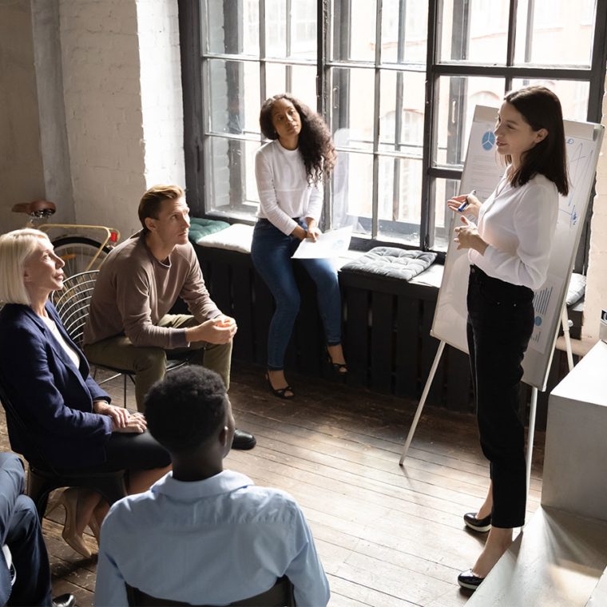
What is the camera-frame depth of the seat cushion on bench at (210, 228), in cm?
483.2
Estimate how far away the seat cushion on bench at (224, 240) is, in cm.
468.0
